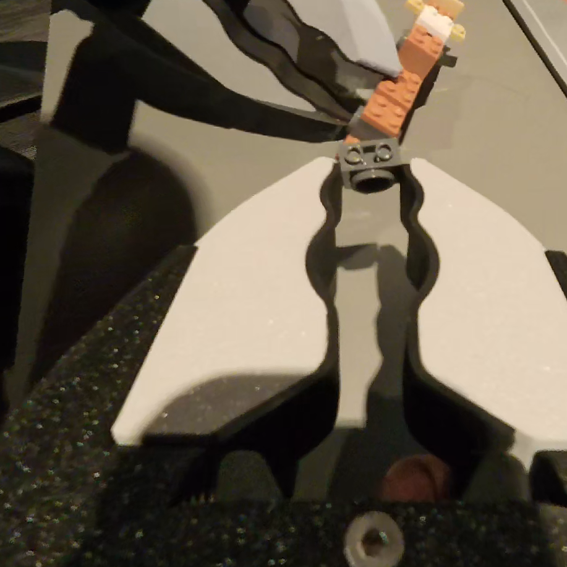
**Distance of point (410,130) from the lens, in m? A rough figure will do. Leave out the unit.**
0.22

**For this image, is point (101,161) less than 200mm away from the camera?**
no

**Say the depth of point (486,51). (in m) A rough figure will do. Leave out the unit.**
0.23

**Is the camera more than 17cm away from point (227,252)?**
no

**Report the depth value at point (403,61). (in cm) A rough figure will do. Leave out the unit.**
20

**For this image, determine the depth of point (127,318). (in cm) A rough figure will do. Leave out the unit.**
9

